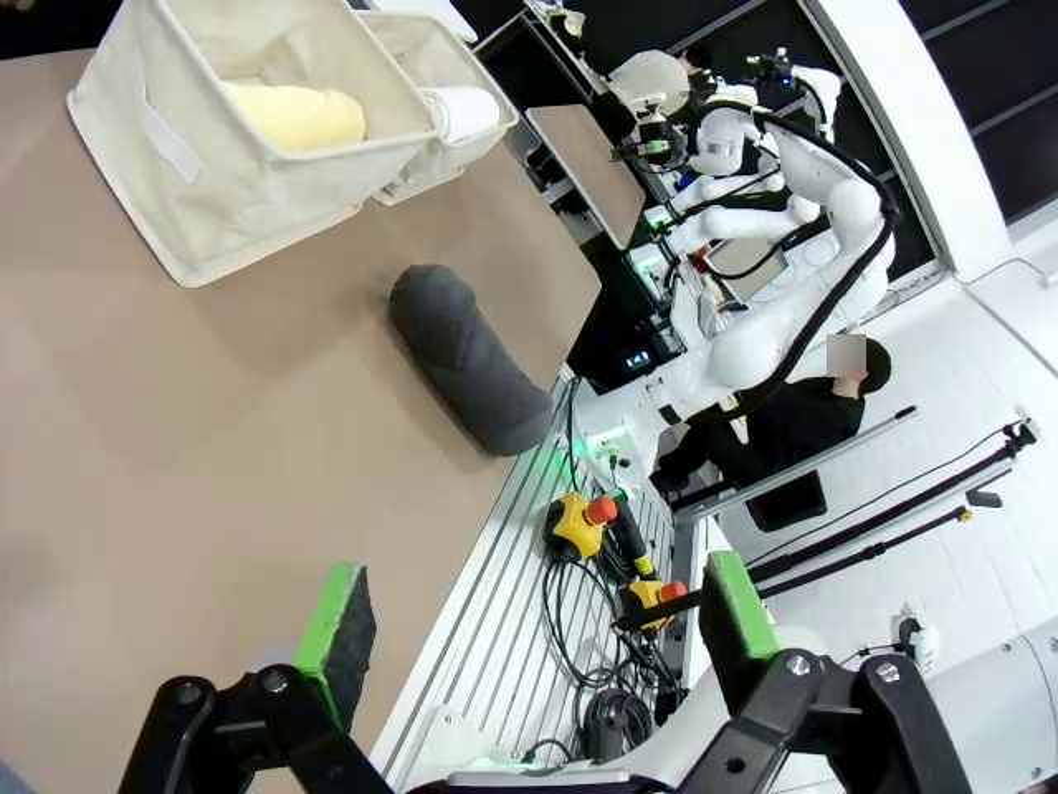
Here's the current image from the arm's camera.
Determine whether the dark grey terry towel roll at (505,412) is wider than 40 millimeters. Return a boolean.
true

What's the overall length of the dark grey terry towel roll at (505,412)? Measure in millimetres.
208

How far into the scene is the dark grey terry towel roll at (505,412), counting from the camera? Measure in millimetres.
570

